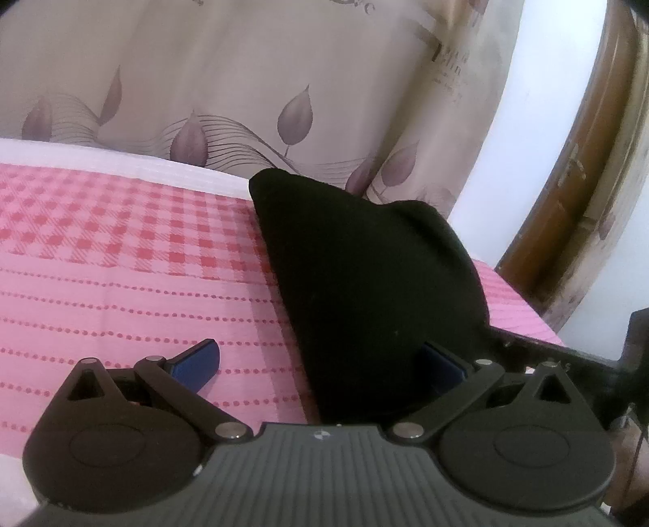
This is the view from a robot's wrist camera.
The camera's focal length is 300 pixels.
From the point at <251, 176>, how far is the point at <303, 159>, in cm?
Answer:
8.5cm
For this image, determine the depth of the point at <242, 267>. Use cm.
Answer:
23.9cm
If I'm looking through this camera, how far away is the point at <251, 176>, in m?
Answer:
0.430m
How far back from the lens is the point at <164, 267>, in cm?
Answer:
19.8cm
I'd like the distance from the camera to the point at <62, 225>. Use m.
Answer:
0.172m
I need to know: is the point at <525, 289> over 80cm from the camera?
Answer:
Yes
